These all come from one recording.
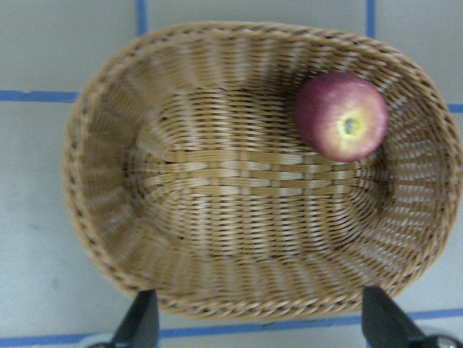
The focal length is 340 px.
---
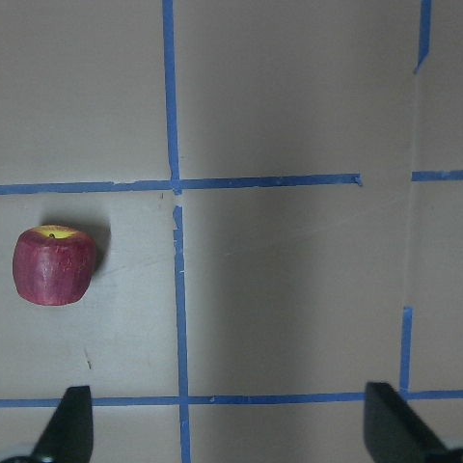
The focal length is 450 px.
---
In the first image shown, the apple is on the right.
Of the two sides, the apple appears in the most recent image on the left.
